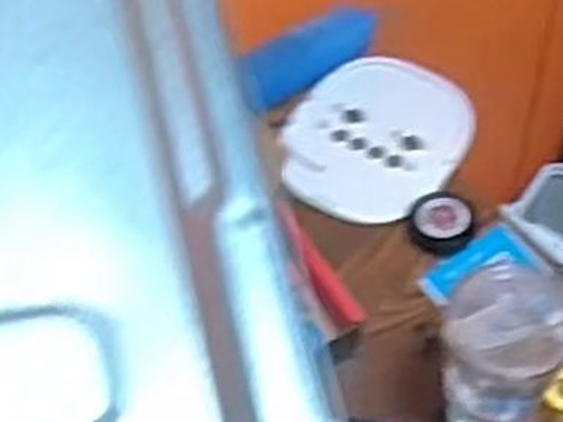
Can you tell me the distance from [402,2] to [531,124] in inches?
13.15

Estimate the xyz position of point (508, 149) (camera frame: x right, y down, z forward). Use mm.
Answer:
(305, -83, 1531)

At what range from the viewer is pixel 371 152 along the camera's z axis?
99.1cm

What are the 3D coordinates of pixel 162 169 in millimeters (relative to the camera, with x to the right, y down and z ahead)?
(-37, -13, 370)

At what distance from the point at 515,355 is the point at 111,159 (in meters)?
0.42

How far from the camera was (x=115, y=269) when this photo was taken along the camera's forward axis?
1.165 feet

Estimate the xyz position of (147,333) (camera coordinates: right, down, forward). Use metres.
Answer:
(-0.040, 0.037, 0.348)

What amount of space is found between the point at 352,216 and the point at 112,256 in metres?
0.59

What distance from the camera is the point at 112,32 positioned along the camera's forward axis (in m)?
0.39

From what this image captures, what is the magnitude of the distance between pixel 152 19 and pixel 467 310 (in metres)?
0.38

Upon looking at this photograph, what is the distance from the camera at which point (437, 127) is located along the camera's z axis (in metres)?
1.00

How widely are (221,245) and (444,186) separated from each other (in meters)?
0.63

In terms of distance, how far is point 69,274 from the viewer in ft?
1.16

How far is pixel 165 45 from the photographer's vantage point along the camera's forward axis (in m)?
0.39

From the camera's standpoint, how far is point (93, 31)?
0.39 metres

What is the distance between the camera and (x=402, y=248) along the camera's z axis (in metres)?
0.93

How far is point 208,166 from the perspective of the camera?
370 millimetres
